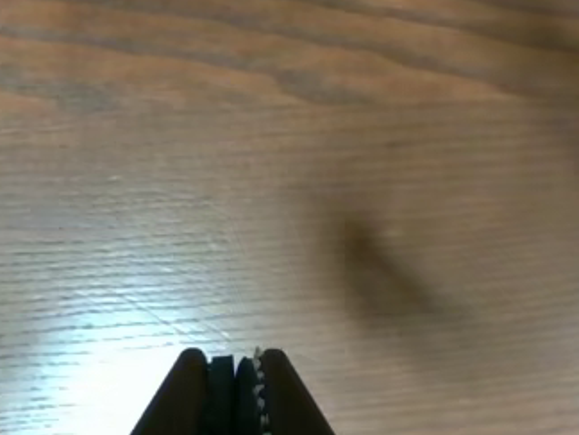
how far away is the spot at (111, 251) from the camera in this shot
21.0 cm or so.

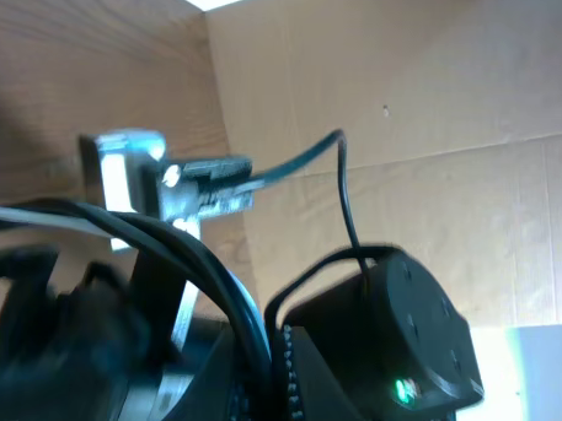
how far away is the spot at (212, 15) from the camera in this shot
89.9 cm or so.

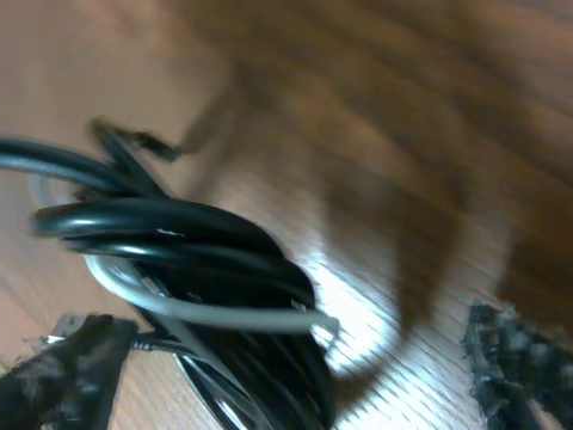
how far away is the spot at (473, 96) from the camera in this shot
10.9 cm or so.

